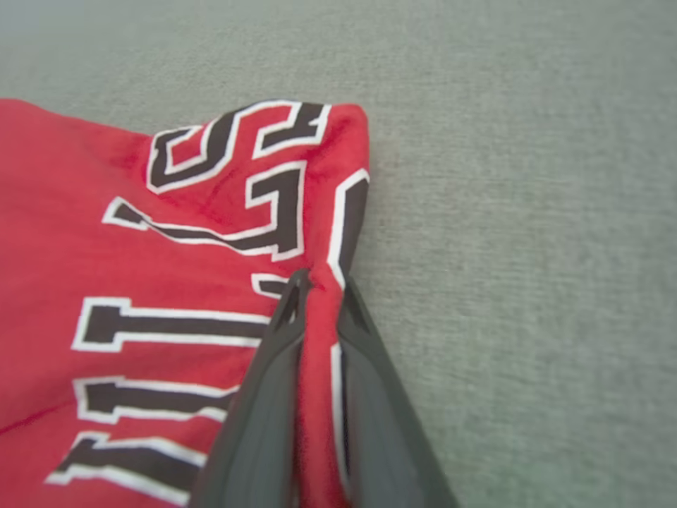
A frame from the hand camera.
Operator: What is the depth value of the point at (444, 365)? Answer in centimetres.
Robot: 8.9 centimetres
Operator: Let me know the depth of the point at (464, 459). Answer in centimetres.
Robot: 7.9 centimetres
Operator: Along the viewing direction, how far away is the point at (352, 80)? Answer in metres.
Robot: 0.162 metres
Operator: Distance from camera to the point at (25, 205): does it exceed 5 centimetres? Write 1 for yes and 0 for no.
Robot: 1
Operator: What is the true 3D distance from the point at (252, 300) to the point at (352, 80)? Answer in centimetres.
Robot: 12.1 centimetres
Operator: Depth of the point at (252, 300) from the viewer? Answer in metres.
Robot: 0.090 metres
